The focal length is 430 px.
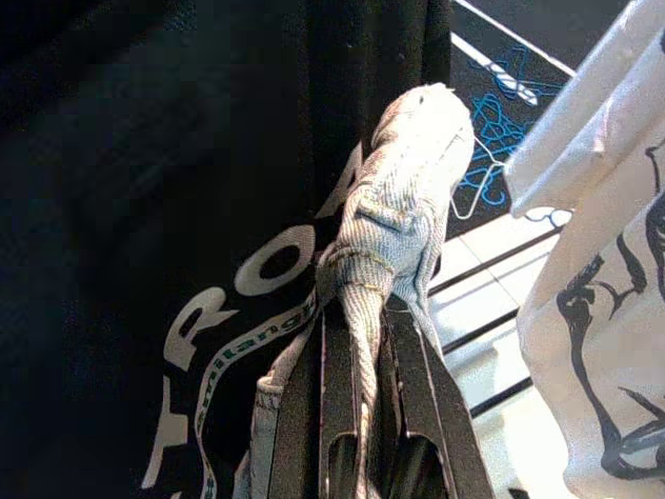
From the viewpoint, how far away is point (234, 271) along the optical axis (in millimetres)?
177

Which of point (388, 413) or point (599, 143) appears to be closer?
point (388, 413)

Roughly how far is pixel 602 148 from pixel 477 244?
64.3 cm

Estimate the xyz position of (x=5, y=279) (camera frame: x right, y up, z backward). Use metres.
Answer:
(-0.082, -0.008, -0.107)

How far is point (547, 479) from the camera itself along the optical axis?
30.29 inches

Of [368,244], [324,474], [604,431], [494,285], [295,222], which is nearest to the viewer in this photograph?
[324,474]

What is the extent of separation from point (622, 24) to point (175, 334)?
1.824 ft

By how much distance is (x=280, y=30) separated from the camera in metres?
0.120

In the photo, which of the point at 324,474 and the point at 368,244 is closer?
the point at 324,474

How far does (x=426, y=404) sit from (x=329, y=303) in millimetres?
27

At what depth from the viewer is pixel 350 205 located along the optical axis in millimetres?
97

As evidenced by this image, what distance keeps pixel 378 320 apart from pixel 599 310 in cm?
38.6

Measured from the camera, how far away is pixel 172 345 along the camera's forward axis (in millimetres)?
179

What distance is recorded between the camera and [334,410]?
0.069m

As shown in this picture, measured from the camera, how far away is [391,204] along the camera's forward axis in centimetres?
9.4

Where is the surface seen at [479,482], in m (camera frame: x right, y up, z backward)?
(0.022, -0.035, -0.064)

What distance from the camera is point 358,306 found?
8.4cm

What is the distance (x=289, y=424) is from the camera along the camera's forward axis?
69mm

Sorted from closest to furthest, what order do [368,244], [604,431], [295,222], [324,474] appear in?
1. [324,474]
2. [368,244]
3. [295,222]
4. [604,431]

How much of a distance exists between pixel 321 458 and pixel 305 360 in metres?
0.019

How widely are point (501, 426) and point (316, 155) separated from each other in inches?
32.59

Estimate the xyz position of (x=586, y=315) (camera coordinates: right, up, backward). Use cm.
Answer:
(22.8, -5.9, -37.9)

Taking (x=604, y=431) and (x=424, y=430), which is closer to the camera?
(x=424, y=430)
